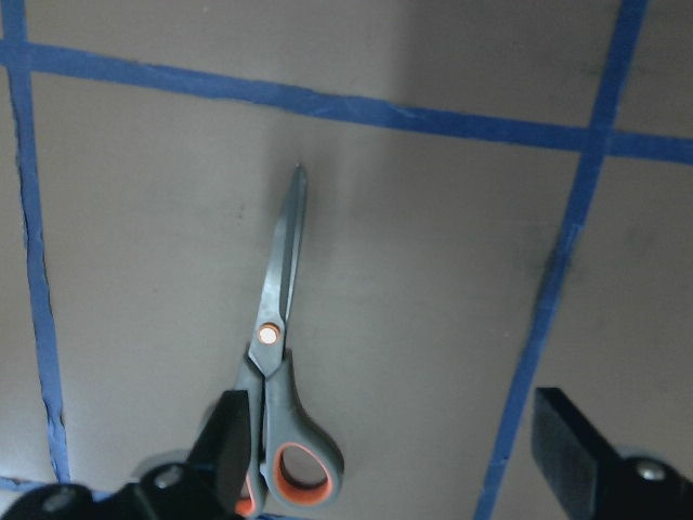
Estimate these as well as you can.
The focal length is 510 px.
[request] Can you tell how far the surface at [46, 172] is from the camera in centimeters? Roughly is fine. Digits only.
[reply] 22
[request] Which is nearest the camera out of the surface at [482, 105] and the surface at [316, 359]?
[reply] surface at [482, 105]
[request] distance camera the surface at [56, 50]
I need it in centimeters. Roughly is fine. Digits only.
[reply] 20
